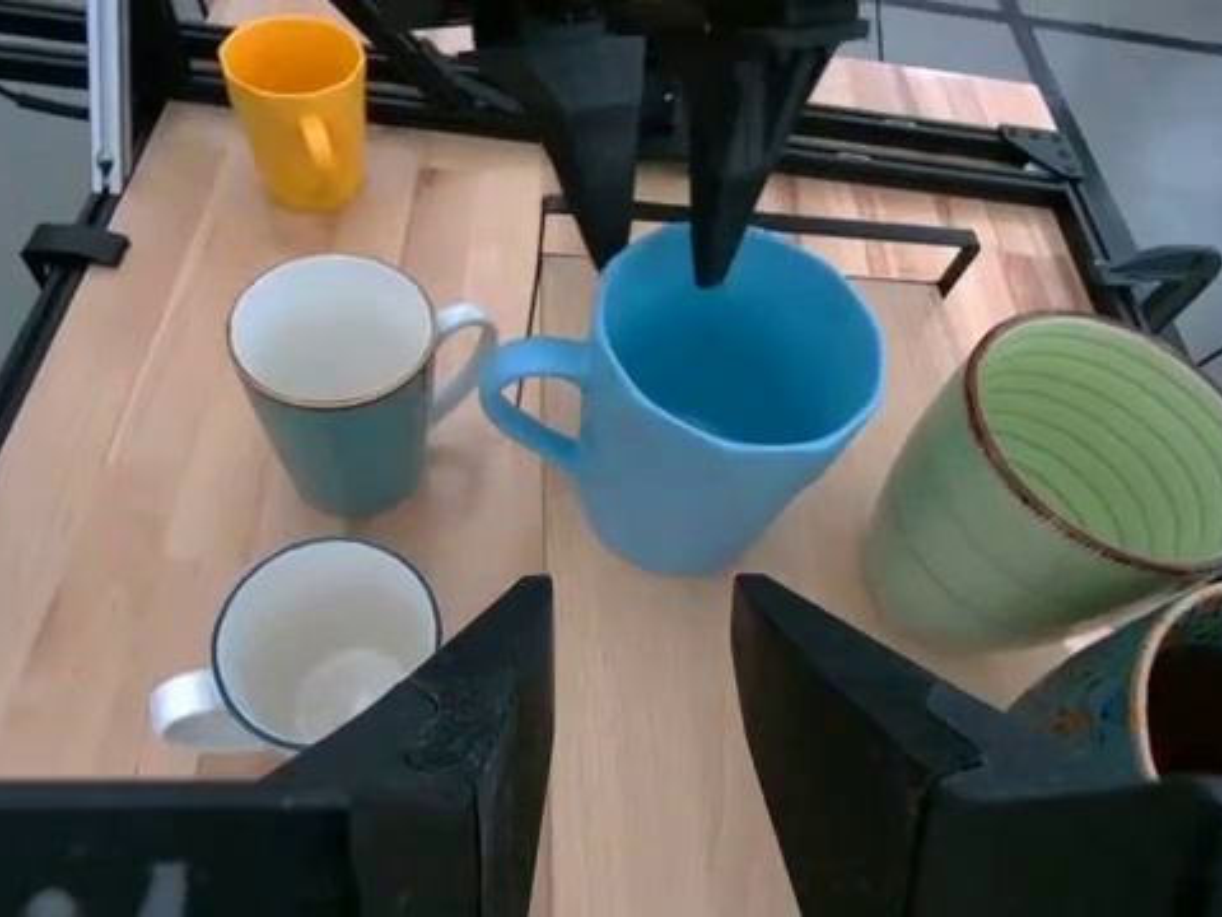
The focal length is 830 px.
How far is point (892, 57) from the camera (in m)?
2.451
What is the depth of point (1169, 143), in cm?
237.2
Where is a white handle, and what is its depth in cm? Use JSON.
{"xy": [464, 317], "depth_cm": 41.8}
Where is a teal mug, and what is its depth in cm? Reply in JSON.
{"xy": [339, 332], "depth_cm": 38.3}
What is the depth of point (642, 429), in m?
0.231
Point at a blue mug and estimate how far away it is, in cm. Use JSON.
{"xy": [724, 373], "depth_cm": 29.7}
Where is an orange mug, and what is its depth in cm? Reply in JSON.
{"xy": [288, 54], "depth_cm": 54.1}
